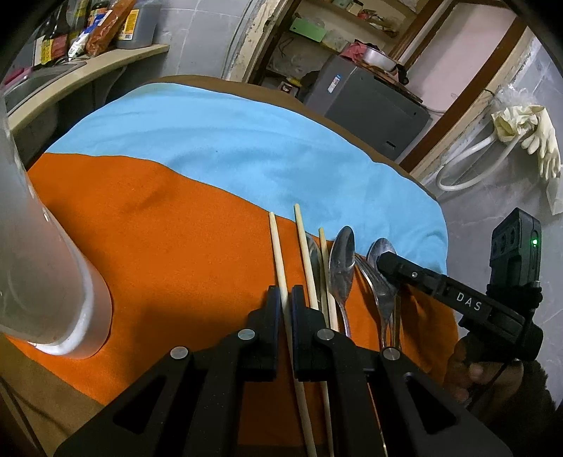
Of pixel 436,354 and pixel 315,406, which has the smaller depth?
pixel 315,406
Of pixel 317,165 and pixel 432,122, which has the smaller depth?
pixel 317,165
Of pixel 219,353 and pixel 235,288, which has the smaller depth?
pixel 219,353
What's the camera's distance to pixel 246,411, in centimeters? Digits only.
8
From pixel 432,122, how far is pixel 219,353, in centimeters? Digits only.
124
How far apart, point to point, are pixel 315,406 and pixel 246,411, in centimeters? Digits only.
4
